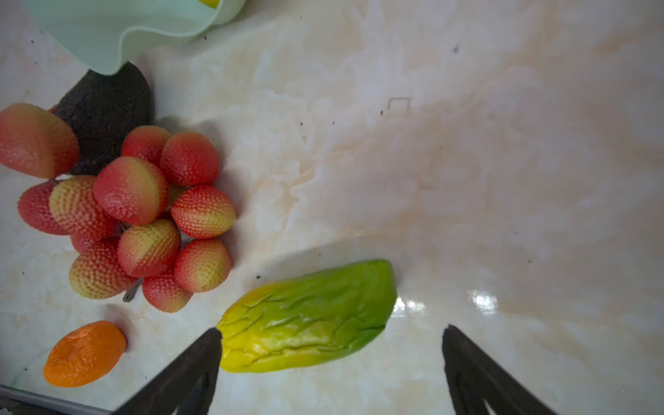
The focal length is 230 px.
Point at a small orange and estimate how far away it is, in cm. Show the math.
Pixel: (83, 353)
Edges: (71, 332), (96, 379)
Apparent size = √((96 - 71)² + (379 - 332)²) = 53 px
Real size ≈ 4.7 cm
Depth = focal length · real size / apparent size = 230 · 4.7 / 53 = 20.4 cm
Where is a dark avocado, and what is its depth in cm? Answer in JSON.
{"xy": [104, 114], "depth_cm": 16.9}
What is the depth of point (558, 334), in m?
0.13
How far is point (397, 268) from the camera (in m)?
0.15
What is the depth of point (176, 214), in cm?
15.6
